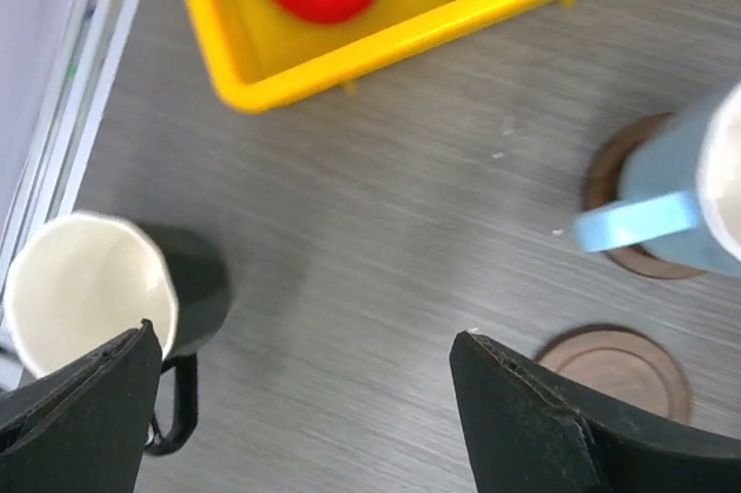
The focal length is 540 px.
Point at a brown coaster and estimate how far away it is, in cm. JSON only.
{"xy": [614, 361], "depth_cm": 30.1}
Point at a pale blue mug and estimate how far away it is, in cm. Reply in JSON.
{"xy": [687, 205], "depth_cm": 19.6}
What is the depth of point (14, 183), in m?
0.397
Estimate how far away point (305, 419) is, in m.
0.339
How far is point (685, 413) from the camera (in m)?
0.296
